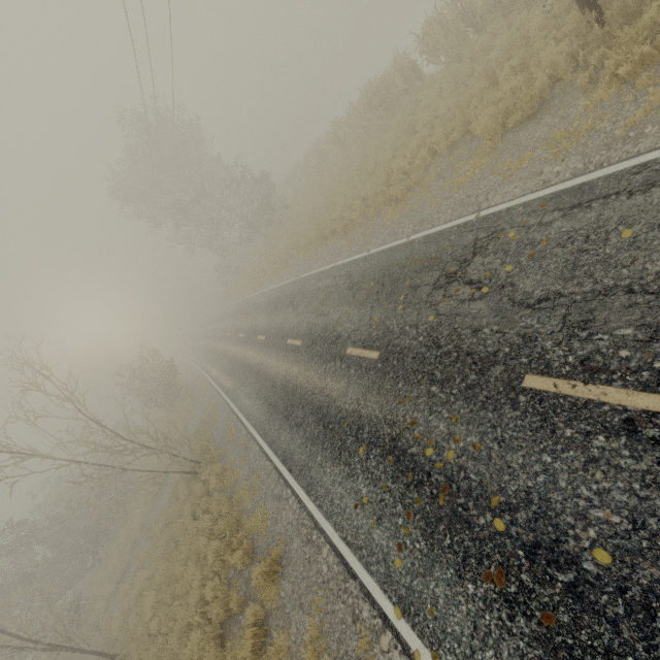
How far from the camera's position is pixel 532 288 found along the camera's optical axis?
5102 mm

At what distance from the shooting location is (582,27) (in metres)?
7.07

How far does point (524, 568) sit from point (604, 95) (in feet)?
25.8

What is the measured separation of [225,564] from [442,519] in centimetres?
767

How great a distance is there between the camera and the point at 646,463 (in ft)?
10.3

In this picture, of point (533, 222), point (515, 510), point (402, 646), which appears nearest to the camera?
point (515, 510)

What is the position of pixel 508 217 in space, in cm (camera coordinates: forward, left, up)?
(642, -348, 220)

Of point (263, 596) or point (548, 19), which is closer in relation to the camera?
point (263, 596)

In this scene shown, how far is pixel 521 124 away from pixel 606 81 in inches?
73.6

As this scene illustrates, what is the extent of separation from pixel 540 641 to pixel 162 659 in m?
11.4

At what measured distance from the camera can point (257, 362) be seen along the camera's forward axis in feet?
51.4

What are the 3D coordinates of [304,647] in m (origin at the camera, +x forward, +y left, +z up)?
(5.76, 0.44, -5.54)

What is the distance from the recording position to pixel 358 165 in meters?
18.6

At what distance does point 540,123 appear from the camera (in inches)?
287

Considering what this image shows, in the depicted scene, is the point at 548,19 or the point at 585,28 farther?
the point at 548,19

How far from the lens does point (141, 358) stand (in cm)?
2733

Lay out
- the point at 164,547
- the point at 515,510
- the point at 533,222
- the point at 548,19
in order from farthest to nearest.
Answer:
the point at 164,547
the point at 548,19
the point at 533,222
the point at 515,510

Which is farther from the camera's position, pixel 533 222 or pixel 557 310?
pixel 533 222

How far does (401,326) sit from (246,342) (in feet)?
44.6

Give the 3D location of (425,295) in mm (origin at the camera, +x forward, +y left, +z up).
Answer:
(7289, -2107, 763)

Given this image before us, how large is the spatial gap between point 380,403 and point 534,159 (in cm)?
603

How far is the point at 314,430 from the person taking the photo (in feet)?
27.9
